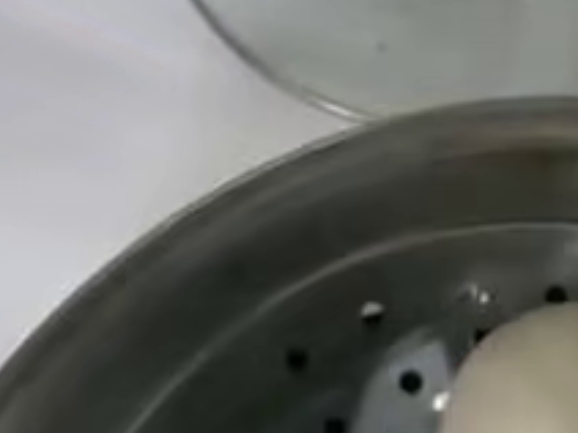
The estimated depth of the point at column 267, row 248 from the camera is 221 mm.
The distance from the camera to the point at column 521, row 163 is 218 mm.
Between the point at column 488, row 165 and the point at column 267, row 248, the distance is 56 mm.
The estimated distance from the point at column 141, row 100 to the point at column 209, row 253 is 272 mm.
